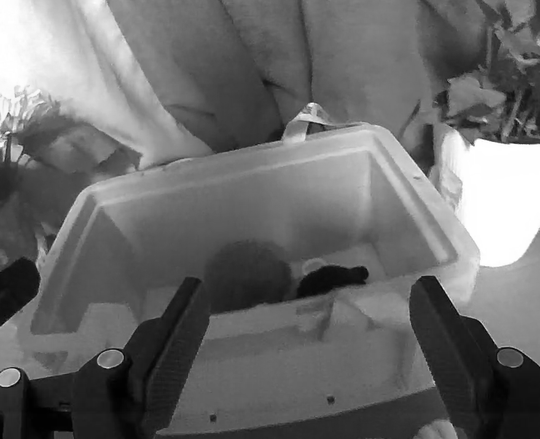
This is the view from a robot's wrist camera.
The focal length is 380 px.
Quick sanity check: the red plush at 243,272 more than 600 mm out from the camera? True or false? False.
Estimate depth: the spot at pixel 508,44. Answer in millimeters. 231
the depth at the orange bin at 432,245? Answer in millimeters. 214
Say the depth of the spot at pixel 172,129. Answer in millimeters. 469
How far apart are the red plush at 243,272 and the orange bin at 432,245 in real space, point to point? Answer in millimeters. 146
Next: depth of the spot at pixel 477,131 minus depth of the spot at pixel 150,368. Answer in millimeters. 179
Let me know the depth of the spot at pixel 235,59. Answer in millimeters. 364
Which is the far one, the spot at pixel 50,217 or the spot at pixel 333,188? spot at pixel 50,217
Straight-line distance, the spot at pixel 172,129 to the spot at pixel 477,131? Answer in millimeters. 360
